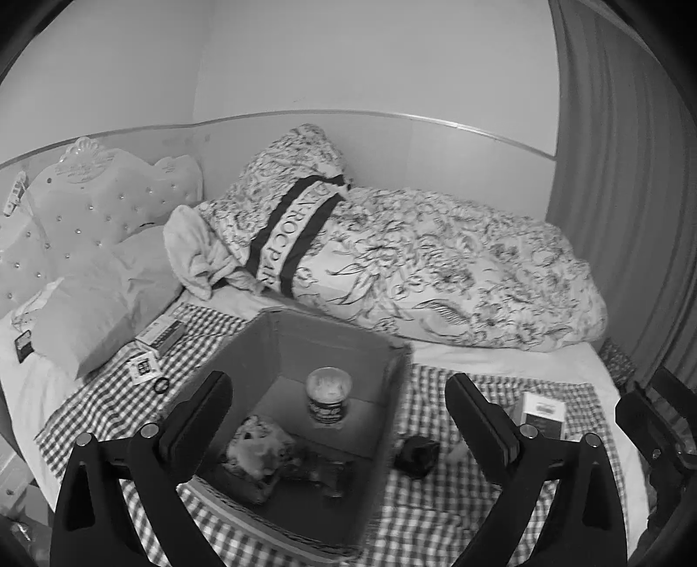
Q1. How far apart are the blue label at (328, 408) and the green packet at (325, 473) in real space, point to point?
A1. around 3.6 inches

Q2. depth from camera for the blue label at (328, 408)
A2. around 13.5 inches

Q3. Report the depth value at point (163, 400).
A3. around 15.1 inches

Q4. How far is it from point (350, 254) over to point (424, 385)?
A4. around 12.2 inches

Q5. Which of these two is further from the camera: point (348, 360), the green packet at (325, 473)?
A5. point (348, 360)

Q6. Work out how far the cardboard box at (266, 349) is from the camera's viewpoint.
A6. around 16.4 inches

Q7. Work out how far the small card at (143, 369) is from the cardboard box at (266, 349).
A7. around 11.1 inches

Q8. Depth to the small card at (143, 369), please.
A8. around 16.6 inches

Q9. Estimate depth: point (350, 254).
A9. around 22.6 inches

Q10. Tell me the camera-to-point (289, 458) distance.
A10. around 12.6 inches

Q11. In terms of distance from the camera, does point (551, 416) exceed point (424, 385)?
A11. no

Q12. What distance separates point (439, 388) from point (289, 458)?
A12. around 12.2 inches

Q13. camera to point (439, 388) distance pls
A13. around 18.7 inches

